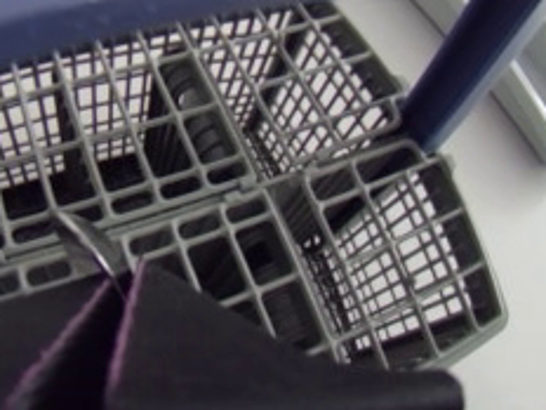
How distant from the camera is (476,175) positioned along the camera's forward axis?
1.118 ft

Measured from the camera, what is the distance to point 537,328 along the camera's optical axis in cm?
31.0

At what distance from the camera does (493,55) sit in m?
0.140

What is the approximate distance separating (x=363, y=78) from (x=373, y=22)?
20.6 centimetres

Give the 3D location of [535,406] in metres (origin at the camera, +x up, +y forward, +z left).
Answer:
(-0.127, 0.290, -0.169)

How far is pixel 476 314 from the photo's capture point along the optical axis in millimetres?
165

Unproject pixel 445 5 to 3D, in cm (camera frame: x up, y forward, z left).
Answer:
(13.7, 35.5, -13.1)

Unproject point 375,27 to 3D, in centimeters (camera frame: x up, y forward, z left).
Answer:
(12.6, 36.9, -7.8)

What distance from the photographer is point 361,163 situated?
18.1 centimetres

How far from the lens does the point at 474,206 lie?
33.0 centimetres

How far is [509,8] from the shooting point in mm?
125

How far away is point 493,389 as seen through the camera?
0.938 feet

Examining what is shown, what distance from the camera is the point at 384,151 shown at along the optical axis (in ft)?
0.581
